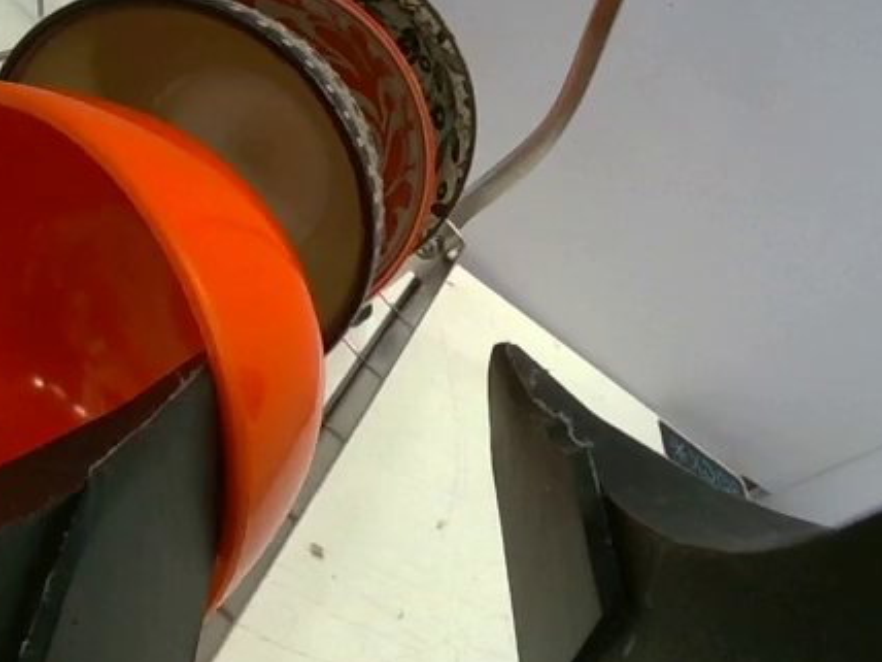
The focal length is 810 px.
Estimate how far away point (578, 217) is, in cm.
47.5
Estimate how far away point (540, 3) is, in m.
0.396
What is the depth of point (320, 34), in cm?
24.3
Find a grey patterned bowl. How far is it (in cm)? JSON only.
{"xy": [198, 60], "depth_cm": 20.3}
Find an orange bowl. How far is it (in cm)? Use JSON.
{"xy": [56, 250], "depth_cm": 18.2}
